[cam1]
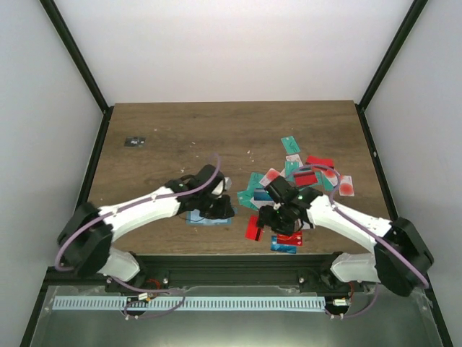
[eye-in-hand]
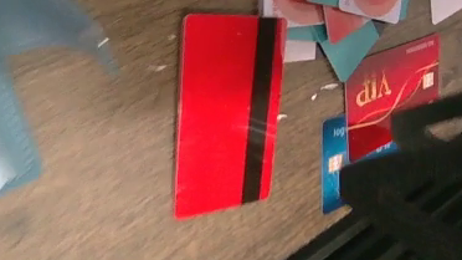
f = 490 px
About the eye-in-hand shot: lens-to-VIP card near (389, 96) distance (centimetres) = 27.3
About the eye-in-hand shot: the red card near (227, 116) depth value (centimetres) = 20.9
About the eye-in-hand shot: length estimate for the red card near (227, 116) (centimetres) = 8.5
